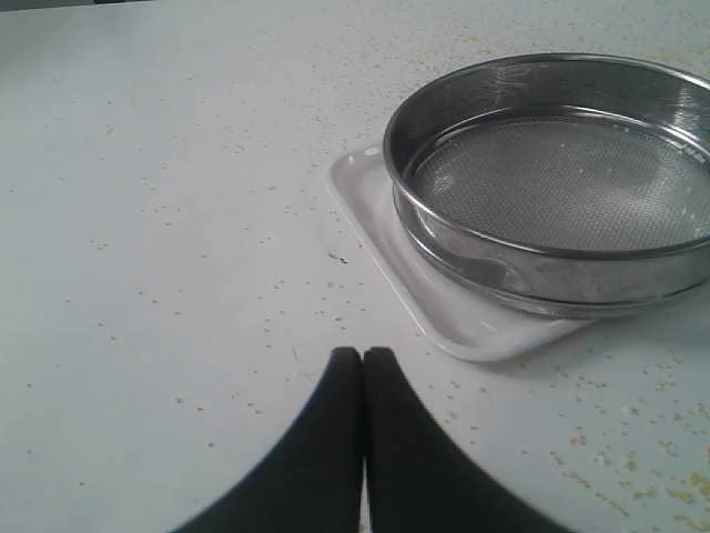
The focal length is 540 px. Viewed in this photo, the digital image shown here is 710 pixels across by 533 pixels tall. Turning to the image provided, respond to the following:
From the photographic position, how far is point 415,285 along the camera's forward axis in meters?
0.307

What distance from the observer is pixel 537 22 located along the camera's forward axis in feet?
1.789

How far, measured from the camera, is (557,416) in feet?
0.809

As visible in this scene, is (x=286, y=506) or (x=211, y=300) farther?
(x=211, y=300)

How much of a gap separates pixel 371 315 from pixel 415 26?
0.380m

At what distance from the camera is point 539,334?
0.916 ft

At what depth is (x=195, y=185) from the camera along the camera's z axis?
394mm

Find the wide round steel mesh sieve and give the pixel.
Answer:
(533, 279)

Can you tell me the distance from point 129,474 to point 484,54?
1.440ft

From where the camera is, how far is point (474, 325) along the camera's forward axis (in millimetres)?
283

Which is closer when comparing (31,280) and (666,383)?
(666,383)

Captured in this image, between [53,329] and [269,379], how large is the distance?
0.130 metres

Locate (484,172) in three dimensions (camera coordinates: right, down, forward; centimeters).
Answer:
(8.8, -4.7, 37.1)

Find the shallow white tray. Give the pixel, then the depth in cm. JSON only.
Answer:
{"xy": [444, 314], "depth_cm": 29.1}

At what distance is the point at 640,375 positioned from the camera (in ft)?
0.850

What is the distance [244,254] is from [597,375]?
0.676ft

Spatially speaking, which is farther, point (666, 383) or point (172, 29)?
point (172, 29)

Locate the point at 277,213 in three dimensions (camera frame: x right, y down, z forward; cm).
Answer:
(-5.1, -1.9, 36.3)

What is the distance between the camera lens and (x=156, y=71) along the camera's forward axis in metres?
0.536
